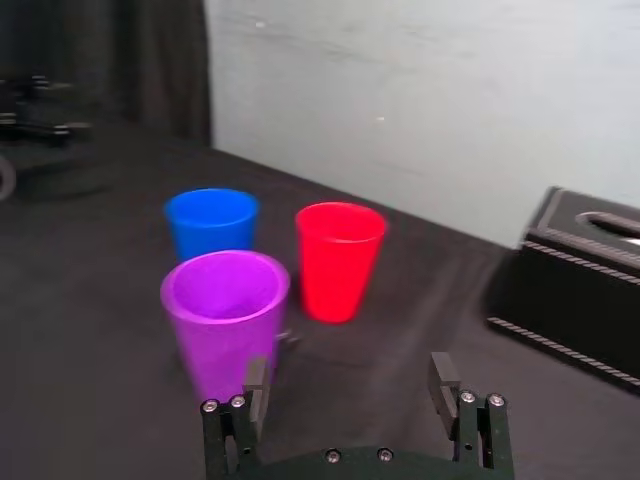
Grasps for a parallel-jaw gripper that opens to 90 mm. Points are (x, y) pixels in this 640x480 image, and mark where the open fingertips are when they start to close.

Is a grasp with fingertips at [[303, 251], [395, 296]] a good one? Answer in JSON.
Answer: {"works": false, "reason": "finger_hits_object"}

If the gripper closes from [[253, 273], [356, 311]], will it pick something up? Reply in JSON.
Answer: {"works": false, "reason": "misses"}

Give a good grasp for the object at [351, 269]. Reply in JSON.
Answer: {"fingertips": [[282, 246], [391, 262]]}

